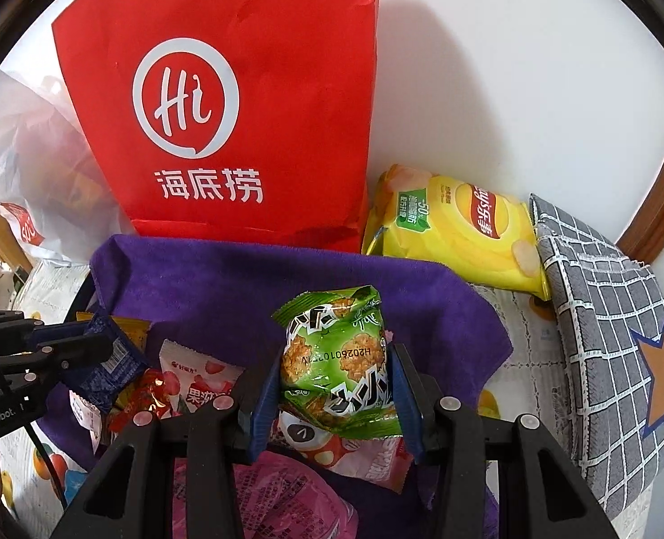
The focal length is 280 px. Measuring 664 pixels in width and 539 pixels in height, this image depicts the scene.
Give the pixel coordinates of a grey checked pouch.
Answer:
(601, 334)

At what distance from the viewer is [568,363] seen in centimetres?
15.7

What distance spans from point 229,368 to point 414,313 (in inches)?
5.28

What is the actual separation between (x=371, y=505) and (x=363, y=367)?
0.111 meters

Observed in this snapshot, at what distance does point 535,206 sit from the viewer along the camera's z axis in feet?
0.841

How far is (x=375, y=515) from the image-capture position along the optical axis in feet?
0.385

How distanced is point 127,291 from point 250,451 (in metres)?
0.242

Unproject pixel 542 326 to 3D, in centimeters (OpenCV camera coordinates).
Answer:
(19.5, 5.1, 19.7)

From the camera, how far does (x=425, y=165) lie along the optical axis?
0.268m

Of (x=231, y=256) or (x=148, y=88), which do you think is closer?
(x=148, y=88)

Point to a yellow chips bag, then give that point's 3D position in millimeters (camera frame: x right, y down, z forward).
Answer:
[457, 231], at (104, -33, 212)

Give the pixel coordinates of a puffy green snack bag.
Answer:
(338, 365)

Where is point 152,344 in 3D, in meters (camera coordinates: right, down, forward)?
(-0.150, 0.060, 0.189)

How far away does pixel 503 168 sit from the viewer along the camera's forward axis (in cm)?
25.2

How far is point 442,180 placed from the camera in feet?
0.784

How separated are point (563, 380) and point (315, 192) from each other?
260mm

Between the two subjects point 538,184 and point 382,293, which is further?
point 538,184

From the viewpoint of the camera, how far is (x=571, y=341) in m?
0.150

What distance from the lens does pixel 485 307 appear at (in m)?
0.180

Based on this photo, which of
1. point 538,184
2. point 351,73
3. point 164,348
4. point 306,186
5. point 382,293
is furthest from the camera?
point 538,184
